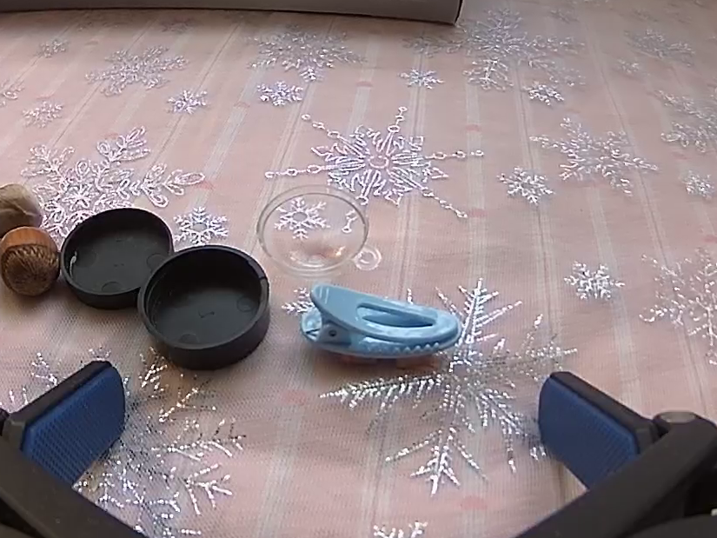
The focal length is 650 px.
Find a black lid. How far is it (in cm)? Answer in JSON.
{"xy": [203, 305], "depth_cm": 16.7}
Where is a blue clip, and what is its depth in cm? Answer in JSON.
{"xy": [353, 325], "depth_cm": 15.3}
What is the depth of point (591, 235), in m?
0.20
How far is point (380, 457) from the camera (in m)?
0.14
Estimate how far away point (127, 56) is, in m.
0.28
